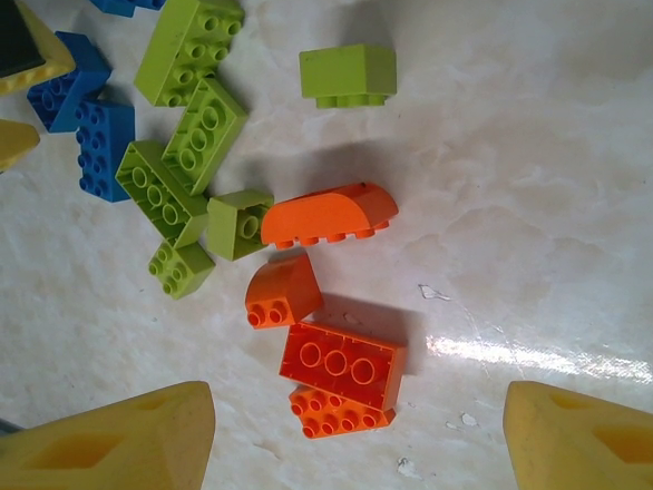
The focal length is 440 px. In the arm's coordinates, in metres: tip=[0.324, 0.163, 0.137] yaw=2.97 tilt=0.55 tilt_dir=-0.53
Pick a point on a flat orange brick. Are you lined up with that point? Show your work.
Flat orange brick: at (341, 360)
Going straight down, the gripper lands at: (495, 250)
Gap right in the picture ≈ -0.072 m
Gap up in the picture ≈ -0.066 m
Picture right, in the arm's axes = (cos(yaw), sin(yaw)) = (cos(2.97), sin(2.97)) = (-0.985, 0.171)
Picture up, in the arm's axes = (-sin(yaw), cos(yaw)) = (-0.171, -0.985)
Move = gap right × picture right + gap up × picture up = -0.072 × (-0.985, 0.171) + (-0.066) × (-0.171, -0.985) = (0.082, 0.053) m
New position = tip + move = (0.324, 0.163) + (0.082, 0.053) = (0.406, 0.216) m
Distance to move = √(0.082² + 0.053²) = 0.098 m
Lined up (within 0.02 m)? 0.098 ≥ 0.02, so no
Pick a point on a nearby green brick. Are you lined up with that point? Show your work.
Nearby green brick: at (239, 223)
Going straight down, the gripper lands at: (495, 250)
Gap right in the picture ≈ -0.132 m
Gap up in the picture ≈ 0.004 m
Picture right, in the arm's axes = (cos(yaw), sin(yaw)) = (cos(2.97), sin(2.97)) = (-0.985, 0.171)
Picture up, in the arm's axes = (-sin(yaw), cos(yaw)) = (-0.171, -0.985)
Move = gap right × picture right + gap up × picture up = -0.132 × (-0.985, 0.171) + 0.004 × (-0.171, -0.985) = (0.129, -0.027) m
New position = tip + move = (0.324, 0.163) + (0.129, -0.027) = (0.453, 0.136) m
Distance to move = √(0.129² + (-0.027)²) = 0.132 m
Lined up (within 0.02 m)? 0.132 ≥ 0.02, so no
